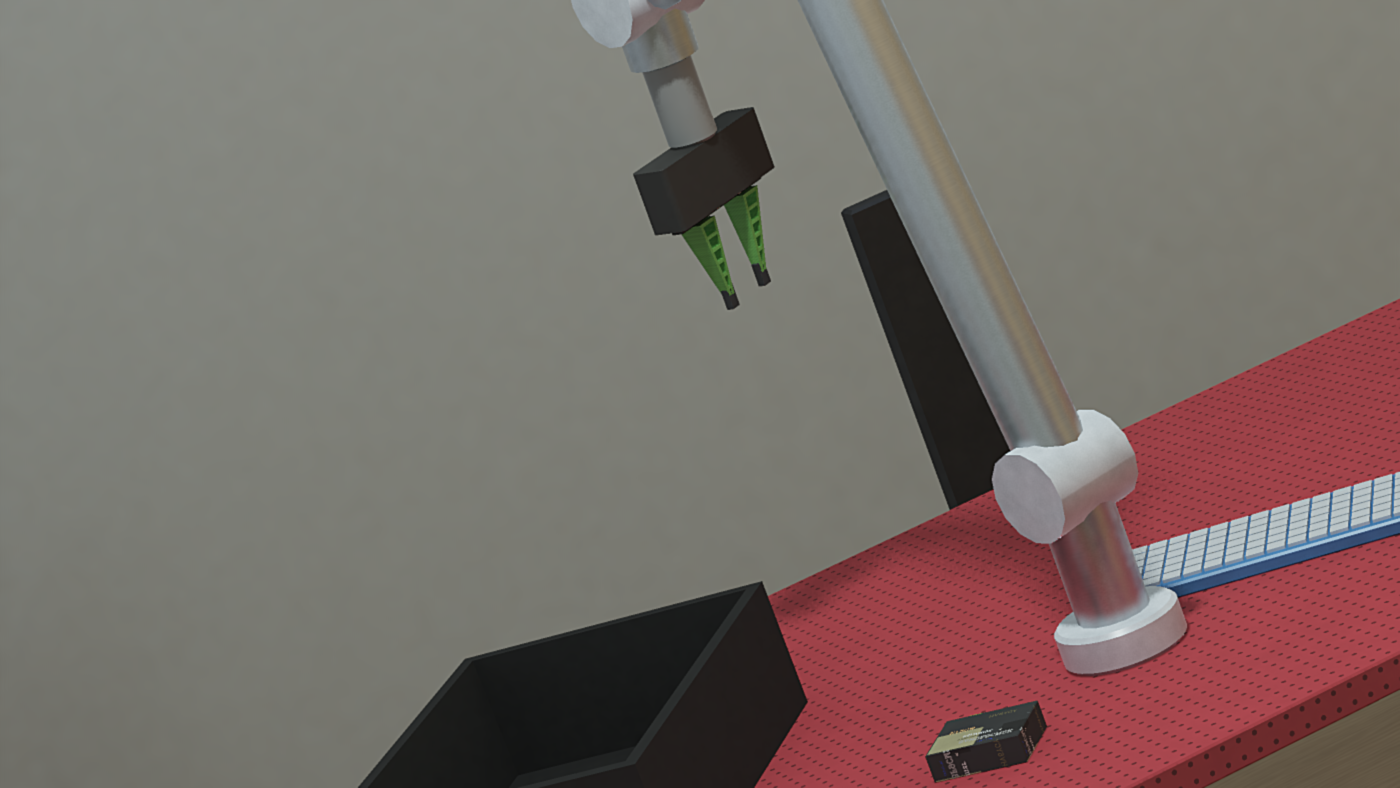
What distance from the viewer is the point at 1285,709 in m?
3.311

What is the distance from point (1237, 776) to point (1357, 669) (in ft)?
5.916

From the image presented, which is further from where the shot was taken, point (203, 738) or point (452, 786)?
point (203, 738)

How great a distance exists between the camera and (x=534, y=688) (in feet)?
12.506

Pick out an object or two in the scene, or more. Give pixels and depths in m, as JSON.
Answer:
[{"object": "box", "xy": [986, 741], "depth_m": 3.408}]

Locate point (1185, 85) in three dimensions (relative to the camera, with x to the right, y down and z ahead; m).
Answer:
(0.666, -0.423, 5.764)

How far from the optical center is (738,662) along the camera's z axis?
3.626 metres

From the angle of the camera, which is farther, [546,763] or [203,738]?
[203,738]

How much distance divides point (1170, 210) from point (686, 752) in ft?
8.196

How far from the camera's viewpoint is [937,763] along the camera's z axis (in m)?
3.428

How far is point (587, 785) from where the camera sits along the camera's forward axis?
3384mm

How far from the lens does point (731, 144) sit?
3745 mm

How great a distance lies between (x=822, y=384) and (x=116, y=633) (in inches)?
43.58

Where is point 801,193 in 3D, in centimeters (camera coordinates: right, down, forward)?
(14.1, -28.0, 585.8)

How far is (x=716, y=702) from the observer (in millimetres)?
3557

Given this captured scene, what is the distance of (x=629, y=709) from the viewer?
12.443 ft

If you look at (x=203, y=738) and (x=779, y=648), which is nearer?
(x=779, y=648)

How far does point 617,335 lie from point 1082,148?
707mm
